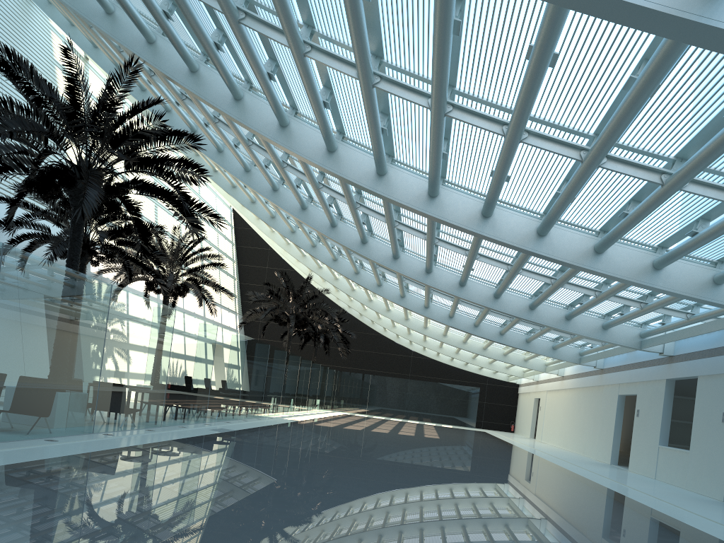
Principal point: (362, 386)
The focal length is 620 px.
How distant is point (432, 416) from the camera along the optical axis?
130 feet

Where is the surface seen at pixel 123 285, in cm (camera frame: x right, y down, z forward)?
(-831, -351, 2146)

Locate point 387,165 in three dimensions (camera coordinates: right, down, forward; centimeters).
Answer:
(44, -373, 1043)

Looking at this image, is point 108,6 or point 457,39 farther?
point 108,6

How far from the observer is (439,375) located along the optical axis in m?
41.0

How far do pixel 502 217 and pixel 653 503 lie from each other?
567 cm

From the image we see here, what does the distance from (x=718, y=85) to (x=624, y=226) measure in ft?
73.8

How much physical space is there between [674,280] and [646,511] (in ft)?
12.3

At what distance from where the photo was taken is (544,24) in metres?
5.09

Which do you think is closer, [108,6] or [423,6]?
[423,6]

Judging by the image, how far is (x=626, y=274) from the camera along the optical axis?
10002 millimetres

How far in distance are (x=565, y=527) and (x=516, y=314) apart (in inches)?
376

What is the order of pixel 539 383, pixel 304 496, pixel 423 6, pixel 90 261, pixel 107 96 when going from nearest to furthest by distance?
pixel 423 6 → pixel 304 496 → pixel 107 96 → pixel 90 261 → pixel 539 383

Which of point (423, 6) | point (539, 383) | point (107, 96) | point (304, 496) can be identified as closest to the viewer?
point (423, 6)

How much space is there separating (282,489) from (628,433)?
90.5 ft

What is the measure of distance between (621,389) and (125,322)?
15.1 m

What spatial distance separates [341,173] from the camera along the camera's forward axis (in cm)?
1050

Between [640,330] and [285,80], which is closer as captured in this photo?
[285,80]

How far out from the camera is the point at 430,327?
28477 millimetres

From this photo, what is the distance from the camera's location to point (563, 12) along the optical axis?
191 inches

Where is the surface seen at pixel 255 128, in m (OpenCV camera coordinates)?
(-1.84, -4.46, 10.67)

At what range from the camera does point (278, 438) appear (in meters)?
14.9

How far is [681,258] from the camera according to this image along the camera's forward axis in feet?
32.9
